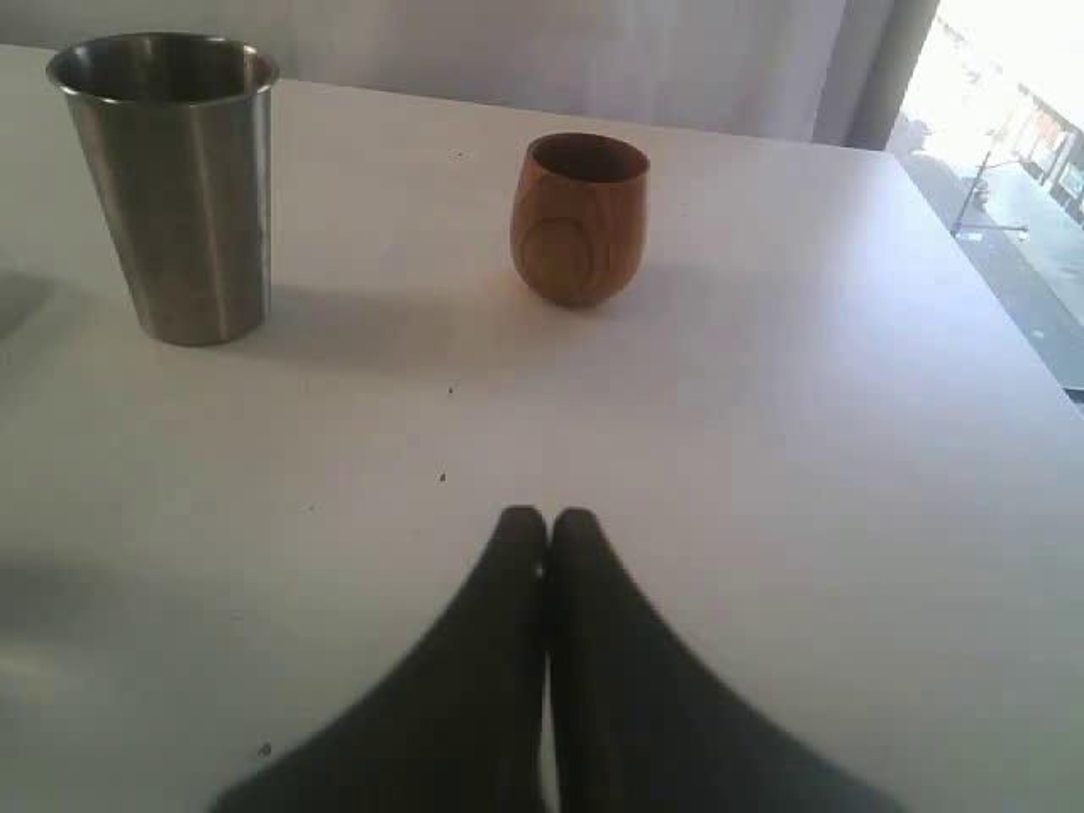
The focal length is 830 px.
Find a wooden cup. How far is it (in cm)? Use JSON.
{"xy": [580, 219], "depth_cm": 41.6}
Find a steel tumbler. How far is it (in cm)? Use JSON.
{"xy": [170, 187], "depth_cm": 33.5}
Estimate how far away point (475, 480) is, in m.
0.35
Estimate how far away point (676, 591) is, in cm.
31.1
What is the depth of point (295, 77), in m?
0.75
